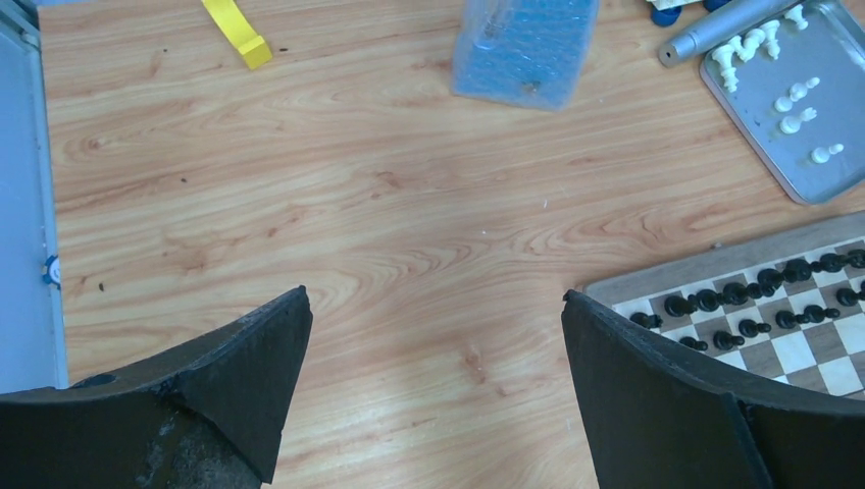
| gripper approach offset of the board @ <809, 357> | 8.1 centimeters |
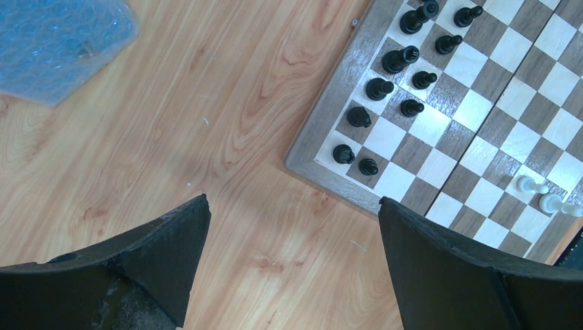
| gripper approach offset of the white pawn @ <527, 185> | 8.3 centimeters |
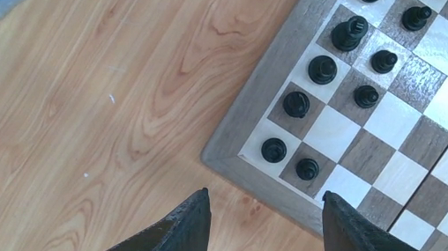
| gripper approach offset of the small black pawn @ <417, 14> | 14.0 centimeters |
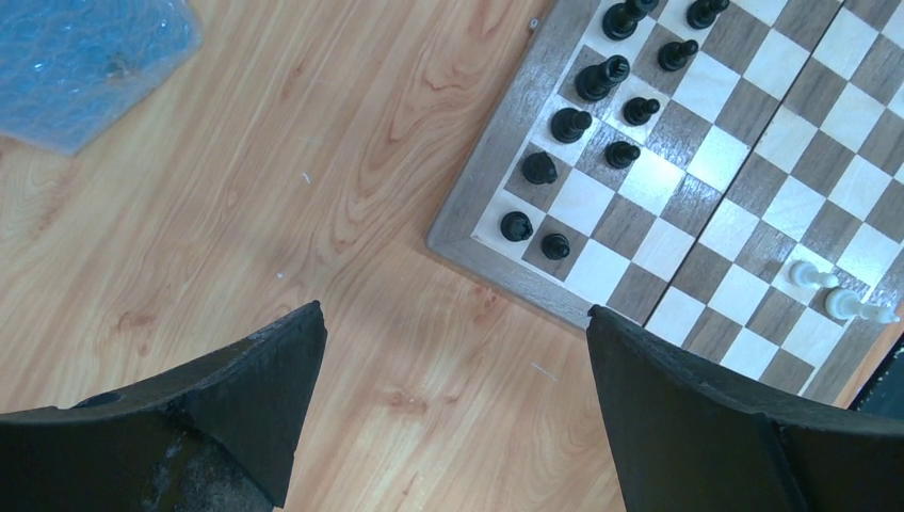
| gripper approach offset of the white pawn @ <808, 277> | 8.7 centimeters |
